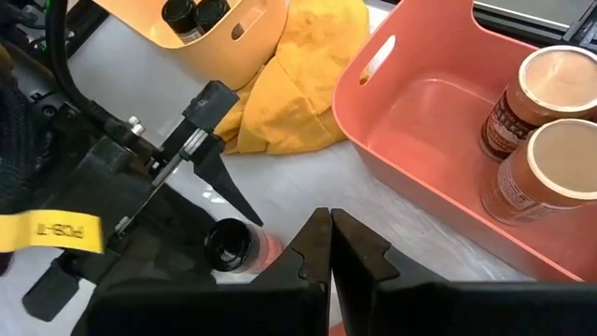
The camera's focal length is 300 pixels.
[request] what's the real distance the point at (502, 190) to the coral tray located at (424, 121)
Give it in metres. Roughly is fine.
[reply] roughly 0.12 m
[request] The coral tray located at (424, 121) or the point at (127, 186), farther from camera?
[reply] the coral tray located at (424, 121)
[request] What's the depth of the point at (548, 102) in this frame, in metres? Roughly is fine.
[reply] roughly 0.22 m
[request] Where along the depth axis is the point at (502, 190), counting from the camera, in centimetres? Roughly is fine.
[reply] roughly 26 cm
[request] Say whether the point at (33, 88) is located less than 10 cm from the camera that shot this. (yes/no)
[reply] no
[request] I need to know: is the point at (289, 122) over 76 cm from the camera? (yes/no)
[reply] no
